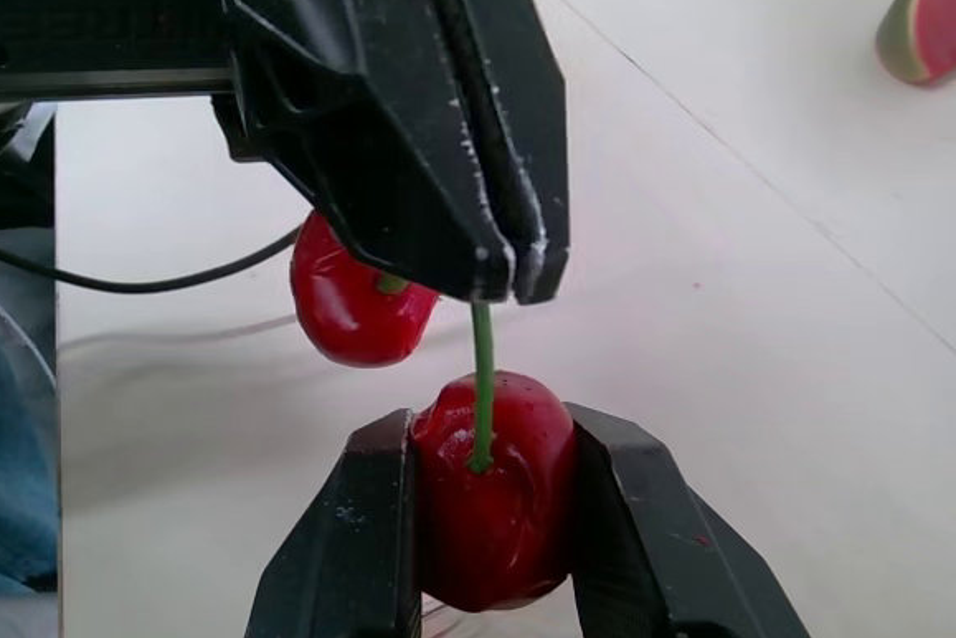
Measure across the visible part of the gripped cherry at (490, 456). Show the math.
Actual size: about 1.9 cm
Endpoints: (416, 461), (574, 452)
Size in pixels = sqrt((574 - 416)^2 + (461 - 452)^2) = 158 px
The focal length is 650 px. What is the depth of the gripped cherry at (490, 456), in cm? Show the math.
Depth = focal length * actual size / size in pixels = 650 * 1.9 / 158 = 7.8 cm
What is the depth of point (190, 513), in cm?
26.2
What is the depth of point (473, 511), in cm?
7.6
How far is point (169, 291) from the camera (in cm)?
33.5
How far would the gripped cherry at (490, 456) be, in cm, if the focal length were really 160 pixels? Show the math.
Depth = focal length * actual size / size in pixels = 160 * 1.9 / 158 = 1.9 cm
